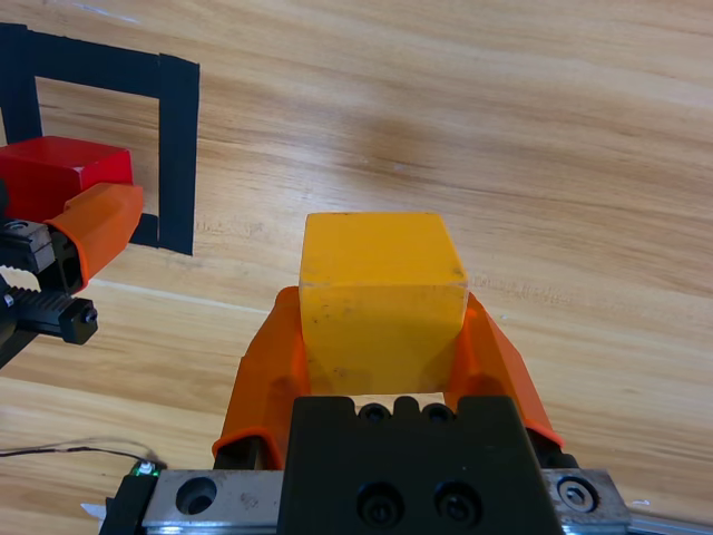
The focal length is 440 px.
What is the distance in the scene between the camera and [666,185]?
8.75 inches

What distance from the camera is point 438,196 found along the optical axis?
9.09 inches

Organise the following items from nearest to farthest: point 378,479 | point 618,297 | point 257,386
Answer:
point 378,479
point 257,386
point 618,297

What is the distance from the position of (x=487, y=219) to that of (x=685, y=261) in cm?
11.4

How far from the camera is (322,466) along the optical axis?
67 mm

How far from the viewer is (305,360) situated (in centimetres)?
11.8

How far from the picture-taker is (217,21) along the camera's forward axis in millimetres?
200

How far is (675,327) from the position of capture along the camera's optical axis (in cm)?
25.8

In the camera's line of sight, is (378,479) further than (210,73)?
No

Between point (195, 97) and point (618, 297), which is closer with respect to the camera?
point (195, 97)

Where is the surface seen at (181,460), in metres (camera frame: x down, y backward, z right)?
(0.139, -0.326, -0.132)

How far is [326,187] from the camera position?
23.2 cm

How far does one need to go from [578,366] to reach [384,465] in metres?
0.247

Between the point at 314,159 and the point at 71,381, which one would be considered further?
the point at 71,381

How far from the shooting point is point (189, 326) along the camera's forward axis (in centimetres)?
27.4

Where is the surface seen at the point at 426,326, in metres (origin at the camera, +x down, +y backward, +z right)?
(0.013, -0.117, 0.019)

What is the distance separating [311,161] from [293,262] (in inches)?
2.32

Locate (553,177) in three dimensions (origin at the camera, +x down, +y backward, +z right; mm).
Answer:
(-51, -223, 101)

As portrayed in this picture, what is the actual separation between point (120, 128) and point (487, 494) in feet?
0.784

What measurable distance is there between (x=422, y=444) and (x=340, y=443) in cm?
1.4

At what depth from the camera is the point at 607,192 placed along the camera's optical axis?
0.738 ft

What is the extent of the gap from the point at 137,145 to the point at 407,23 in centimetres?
14.8

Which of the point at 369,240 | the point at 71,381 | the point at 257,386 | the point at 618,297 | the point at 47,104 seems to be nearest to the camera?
the point at 257,386
